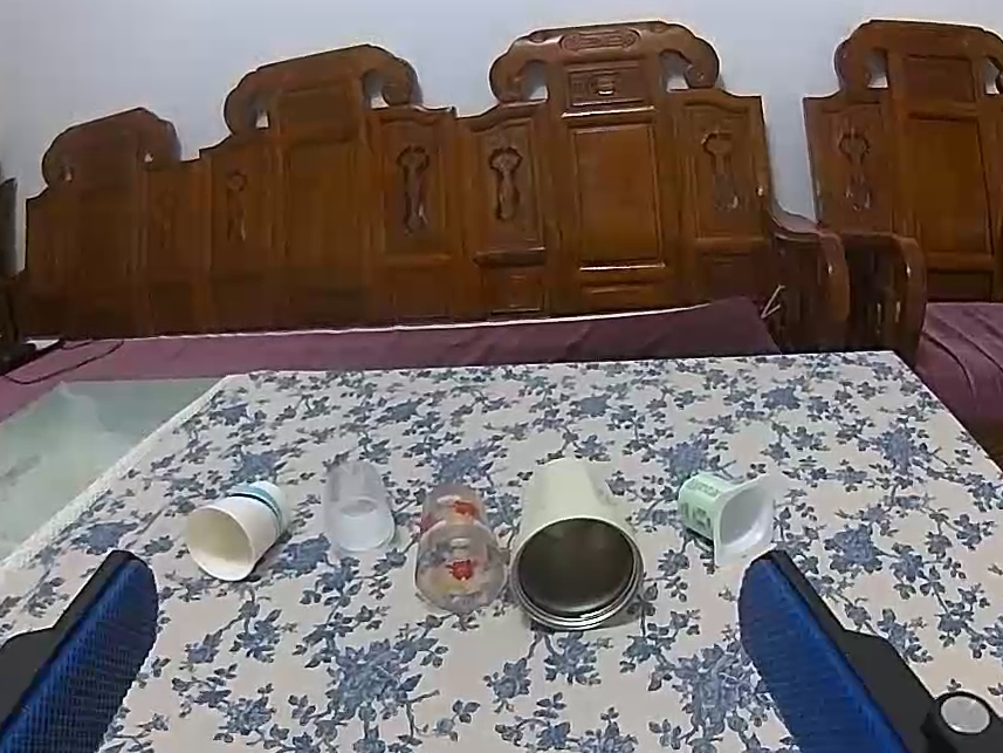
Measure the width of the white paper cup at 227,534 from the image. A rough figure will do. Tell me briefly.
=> roughly 6 cm
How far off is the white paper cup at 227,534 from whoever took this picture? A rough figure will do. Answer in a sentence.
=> The camera is 57 cm from the white paper cup at 227,534.
